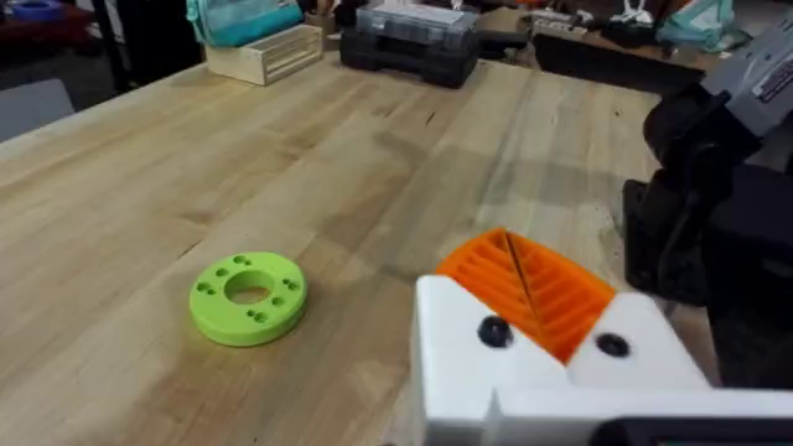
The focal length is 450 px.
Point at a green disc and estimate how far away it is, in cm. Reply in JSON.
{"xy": [238, 323], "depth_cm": 32.7}
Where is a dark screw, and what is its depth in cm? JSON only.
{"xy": [493, 327], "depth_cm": 11.5}
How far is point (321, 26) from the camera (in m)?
0.877
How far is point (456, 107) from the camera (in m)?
0.730
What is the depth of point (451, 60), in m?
0.758
